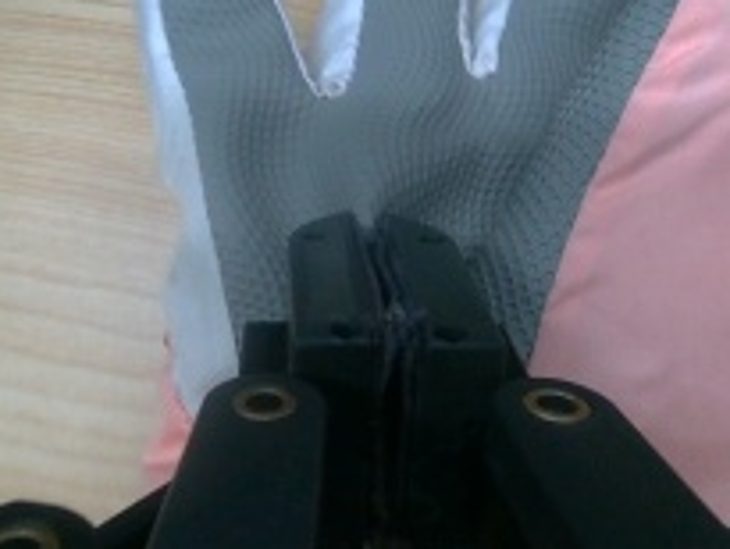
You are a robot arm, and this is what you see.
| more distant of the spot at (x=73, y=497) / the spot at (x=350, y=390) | the spot at (x=73, y=497) |
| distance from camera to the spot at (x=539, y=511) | 2.5 in |
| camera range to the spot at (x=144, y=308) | 6.7 in |
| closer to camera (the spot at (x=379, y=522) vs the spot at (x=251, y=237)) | the spot at (x=379, y=522) |
